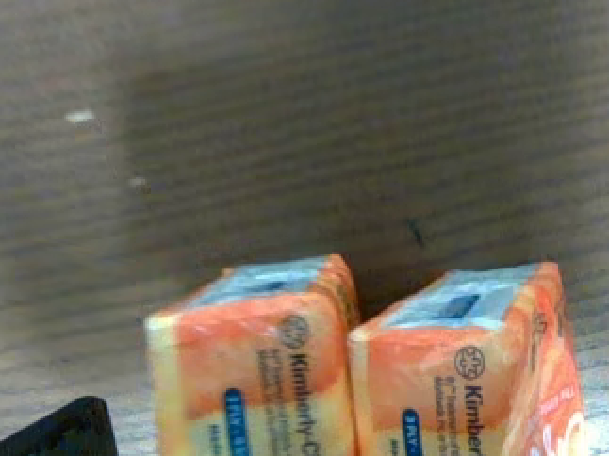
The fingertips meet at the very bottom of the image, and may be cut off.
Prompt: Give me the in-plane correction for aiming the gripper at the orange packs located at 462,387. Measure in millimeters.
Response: right: 11 millimetres and up: 19 millimetres

